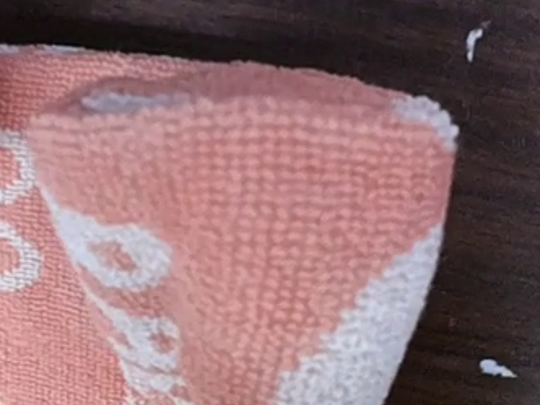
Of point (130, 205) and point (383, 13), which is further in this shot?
point (383, 13)

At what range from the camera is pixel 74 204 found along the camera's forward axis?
76 millimetres

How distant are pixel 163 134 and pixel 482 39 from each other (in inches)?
2.73

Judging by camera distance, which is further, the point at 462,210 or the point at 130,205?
the point at 462,210

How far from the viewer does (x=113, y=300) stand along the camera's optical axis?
0.082m

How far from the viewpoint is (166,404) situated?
9.5 cm

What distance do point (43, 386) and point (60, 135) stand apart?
68 millimetres

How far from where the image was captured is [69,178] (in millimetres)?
74

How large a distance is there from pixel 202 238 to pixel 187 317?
1.2 centimetres

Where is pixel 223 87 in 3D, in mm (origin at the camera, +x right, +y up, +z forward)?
(-5, 14, 64)

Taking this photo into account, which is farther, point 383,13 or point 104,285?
point 383,13

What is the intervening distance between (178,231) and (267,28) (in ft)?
0.181

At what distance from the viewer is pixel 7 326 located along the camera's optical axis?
0.359 ft

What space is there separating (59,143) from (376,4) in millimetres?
66

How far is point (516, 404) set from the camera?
0.360ft

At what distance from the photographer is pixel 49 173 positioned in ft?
0.248

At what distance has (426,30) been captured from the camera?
102 millimetres

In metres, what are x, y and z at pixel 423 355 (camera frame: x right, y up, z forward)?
(0.032, -0.033, 0.111)

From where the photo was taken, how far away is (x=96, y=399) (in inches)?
4.27

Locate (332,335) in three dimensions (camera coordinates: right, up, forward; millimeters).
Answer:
(7, -16, 65)

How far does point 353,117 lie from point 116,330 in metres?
0.053
